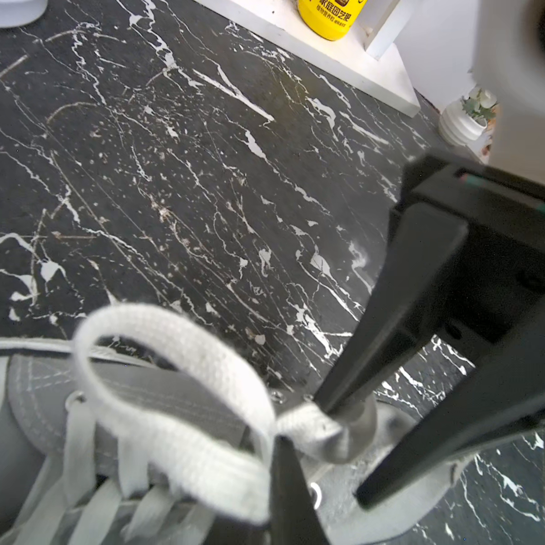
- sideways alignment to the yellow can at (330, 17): right by 0.072m
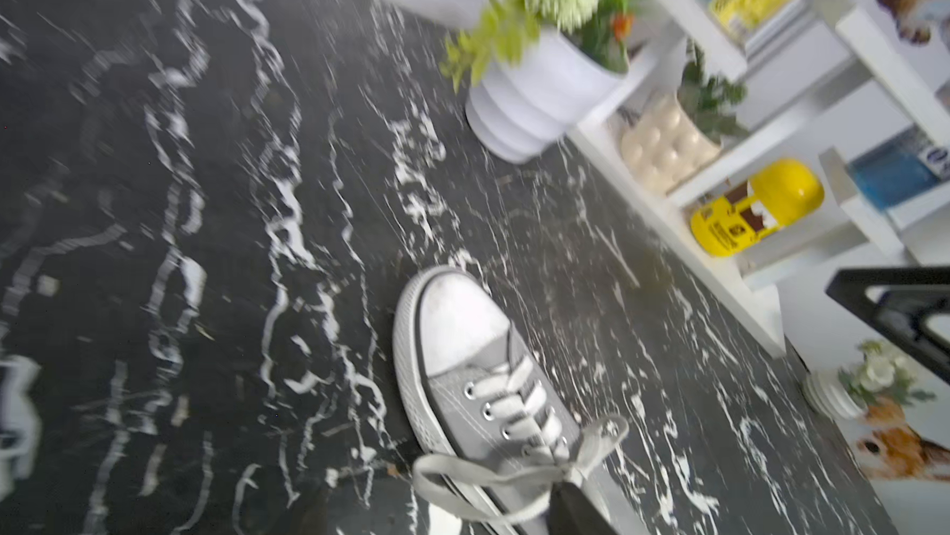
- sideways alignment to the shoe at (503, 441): right by 0.032m
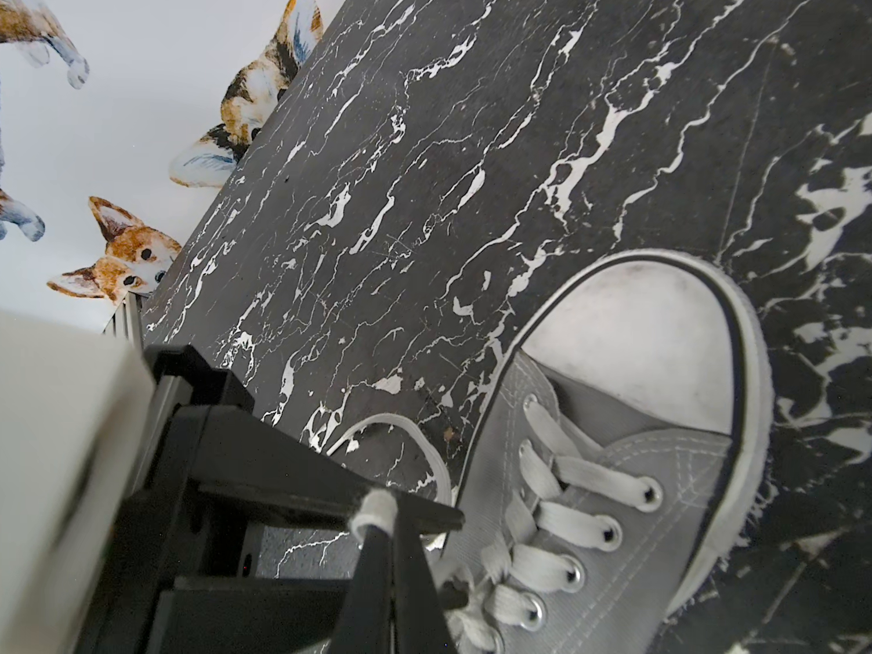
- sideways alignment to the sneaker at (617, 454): right by 0.066m
